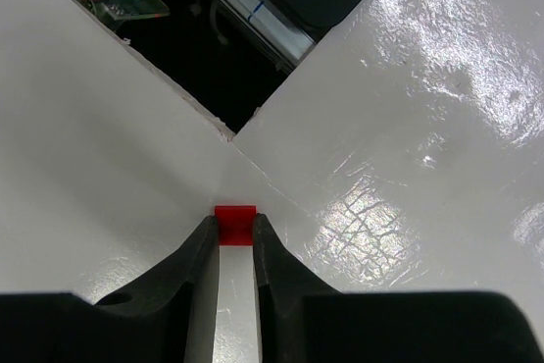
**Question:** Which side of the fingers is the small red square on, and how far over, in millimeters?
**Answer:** 1 millimeter left.

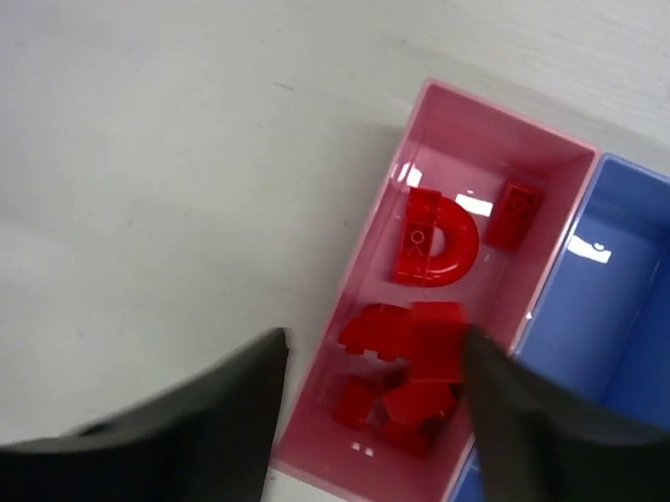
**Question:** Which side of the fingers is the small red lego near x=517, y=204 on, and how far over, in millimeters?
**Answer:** 68 millimeters right.

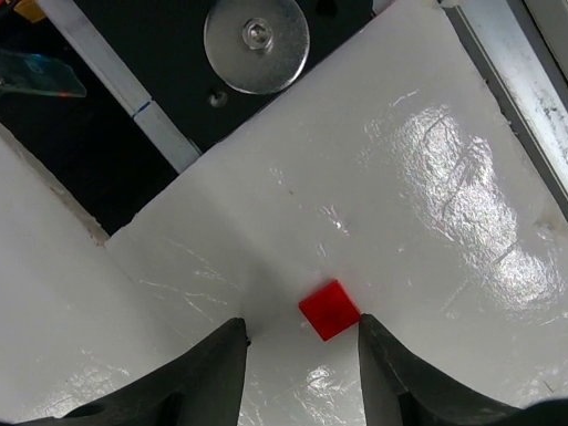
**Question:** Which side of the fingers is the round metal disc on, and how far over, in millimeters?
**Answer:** 12 millimeters left.

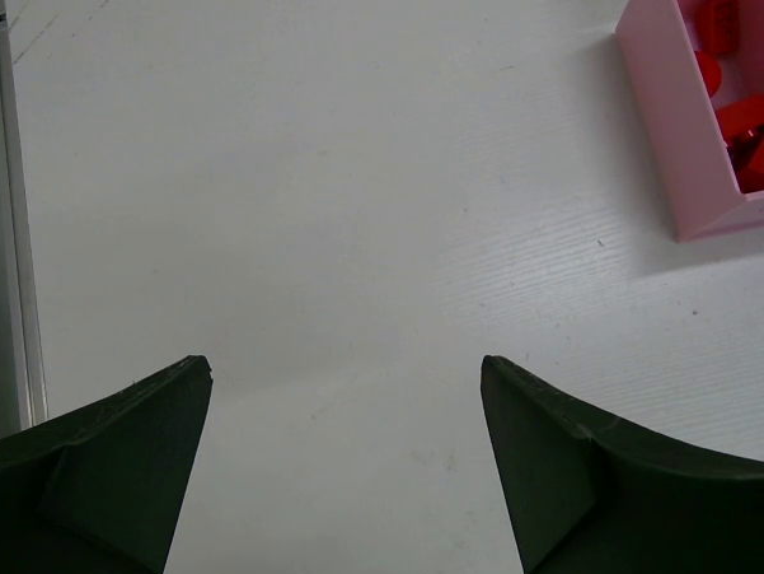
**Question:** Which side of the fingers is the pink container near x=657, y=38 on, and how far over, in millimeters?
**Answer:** 192 millimeters right.

